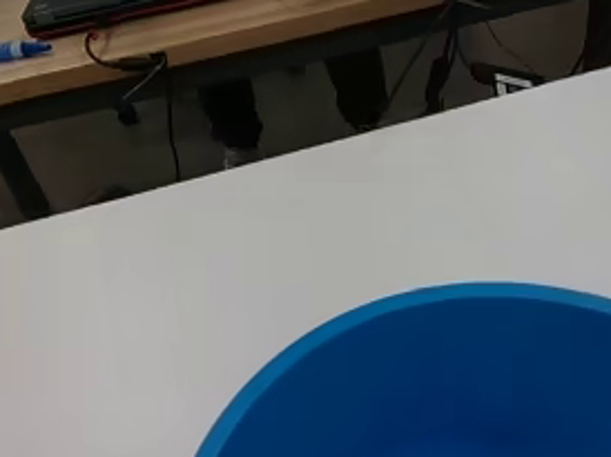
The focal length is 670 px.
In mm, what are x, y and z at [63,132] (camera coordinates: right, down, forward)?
(-821, -326, 2311)

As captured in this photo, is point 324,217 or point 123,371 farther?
point 324,217

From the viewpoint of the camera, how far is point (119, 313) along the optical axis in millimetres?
377

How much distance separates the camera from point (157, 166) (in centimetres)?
207.9

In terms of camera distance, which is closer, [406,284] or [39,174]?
[406,284]

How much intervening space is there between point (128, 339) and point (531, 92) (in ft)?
1.023

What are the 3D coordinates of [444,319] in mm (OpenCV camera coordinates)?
(49, 32, 237)

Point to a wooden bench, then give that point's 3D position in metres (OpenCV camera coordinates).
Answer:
(221, 36), at (-0.113, -0.261, 0.924)

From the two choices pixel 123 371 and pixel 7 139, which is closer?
pixel 123 371

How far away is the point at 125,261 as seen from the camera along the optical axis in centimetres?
40.9

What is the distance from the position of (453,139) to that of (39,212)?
1422mm

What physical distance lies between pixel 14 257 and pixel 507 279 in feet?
0.981

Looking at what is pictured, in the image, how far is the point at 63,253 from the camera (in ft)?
1.396

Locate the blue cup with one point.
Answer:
[456,409]

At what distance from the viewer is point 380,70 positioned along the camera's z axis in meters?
1.557

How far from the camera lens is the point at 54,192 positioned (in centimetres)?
206.3

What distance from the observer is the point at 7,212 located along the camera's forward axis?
6.406 feet

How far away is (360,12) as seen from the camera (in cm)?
93.9

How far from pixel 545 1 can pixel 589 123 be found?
2.051ft

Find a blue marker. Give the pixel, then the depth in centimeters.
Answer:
(10, 50), 94.2 centimeters
